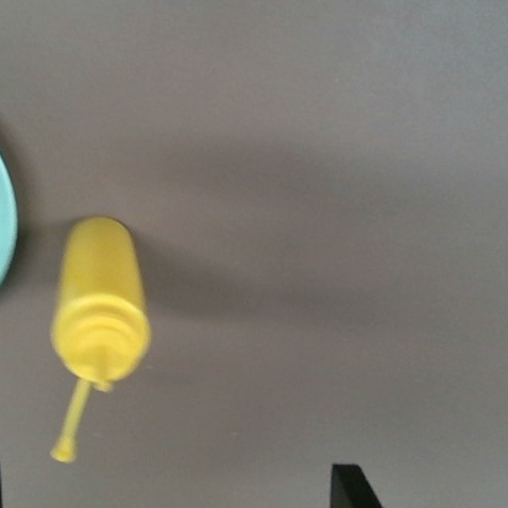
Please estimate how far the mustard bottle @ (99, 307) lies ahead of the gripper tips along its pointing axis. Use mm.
Approx. 117 millimeters.
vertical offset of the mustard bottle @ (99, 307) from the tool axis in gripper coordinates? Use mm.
Up 29 millimeters.
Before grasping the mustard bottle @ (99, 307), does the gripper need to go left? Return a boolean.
True
